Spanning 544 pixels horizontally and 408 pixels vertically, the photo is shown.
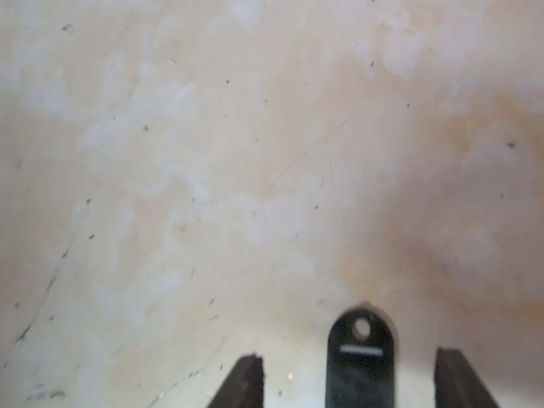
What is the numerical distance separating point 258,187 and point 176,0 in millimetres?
80

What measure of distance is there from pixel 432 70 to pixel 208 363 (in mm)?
124

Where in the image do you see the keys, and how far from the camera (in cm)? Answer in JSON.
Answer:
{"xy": [358, 393], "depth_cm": 14.3}

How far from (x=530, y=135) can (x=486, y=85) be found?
0.84 inches

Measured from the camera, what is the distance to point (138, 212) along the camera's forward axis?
17.6cm

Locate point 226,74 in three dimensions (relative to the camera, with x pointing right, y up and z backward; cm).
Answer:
(-1.6, 4.7, -16.5)

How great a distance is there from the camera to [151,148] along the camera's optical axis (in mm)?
175

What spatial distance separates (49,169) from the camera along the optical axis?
19.1 centimetres

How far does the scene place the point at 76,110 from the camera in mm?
188

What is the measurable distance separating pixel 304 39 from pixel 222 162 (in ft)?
0.17

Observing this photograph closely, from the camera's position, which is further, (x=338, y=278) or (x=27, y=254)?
(x=27, y=254)

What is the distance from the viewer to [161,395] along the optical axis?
0.557 feet

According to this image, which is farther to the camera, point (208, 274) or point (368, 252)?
point (208, 274)

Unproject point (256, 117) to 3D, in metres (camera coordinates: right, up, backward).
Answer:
(-0.005, 0.031, -0.160)

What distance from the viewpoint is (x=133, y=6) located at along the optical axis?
0.18 metres

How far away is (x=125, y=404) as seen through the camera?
0.17 meters

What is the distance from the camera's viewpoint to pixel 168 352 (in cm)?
17.0

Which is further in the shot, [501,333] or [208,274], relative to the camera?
[208,274]
